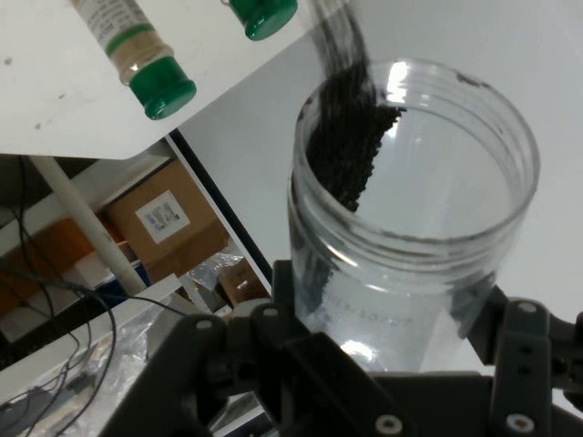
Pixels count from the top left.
How far off is the spot at (522, 48) from whoever took this picture? I need it in mm. Tell me briefly. Approximately 921 millimeters.
As seen in the photo, which lies farther from the camera: the spot at (15, 331) or the spot at (154, 406)? Tell me briefly. The spot at (15, 331) is farther.
How far back from the lens is the spot at (8, 15)? I need it in mm. Tell me briefly. Depth: 343 millimeters.
Tell me by how much the spot at (215, 282) is farther from the camera than the spot at (231, 39). I need it in mm. Tell me briefly. 852 millimeters more distance.
Along the viewing direction, how far away is the spot at (248, 219)? I need it in mm. Tell me briefly. Roughly 1098 millimeters.
how far away is the spot at (154, 406) from the spot at (215, 282)
I need it in mm. Tell me briefly. About 1367 millimeters, straight-line.
